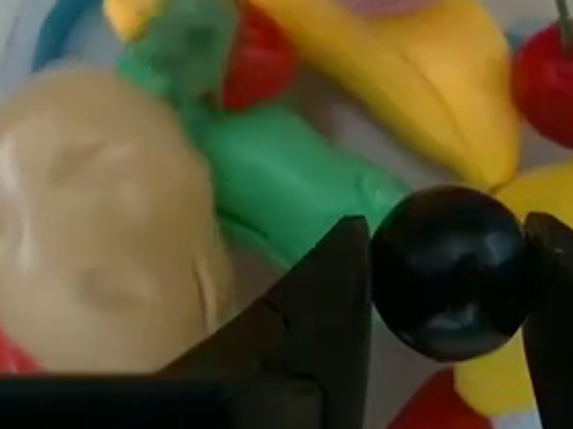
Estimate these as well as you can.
> With x increasing rightward, is the step dx from the image centre to the black ball positive?
yes
> Which way should a virtual pan shift the view, right or left, so that the black ball drifts toward the edge?
left
